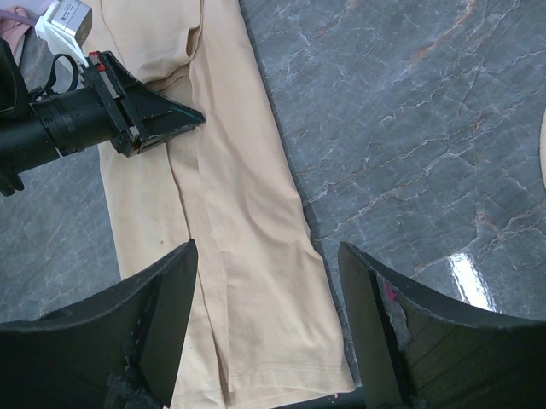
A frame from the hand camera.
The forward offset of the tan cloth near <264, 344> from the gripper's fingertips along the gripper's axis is 3.1 centimetres.
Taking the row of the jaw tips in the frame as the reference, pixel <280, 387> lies below it.
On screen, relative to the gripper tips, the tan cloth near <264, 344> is lower.
